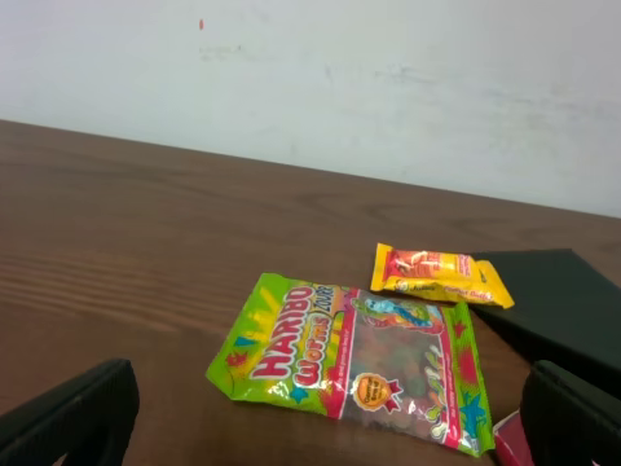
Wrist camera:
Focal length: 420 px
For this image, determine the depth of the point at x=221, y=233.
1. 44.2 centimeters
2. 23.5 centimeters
1
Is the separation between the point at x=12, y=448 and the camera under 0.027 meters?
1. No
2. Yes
1
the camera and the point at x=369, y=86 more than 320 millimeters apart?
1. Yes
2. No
1
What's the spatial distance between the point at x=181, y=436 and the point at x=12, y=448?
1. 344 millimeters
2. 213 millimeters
2
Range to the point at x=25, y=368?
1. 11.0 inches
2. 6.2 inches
1
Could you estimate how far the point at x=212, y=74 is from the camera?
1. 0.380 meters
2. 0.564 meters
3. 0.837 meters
2
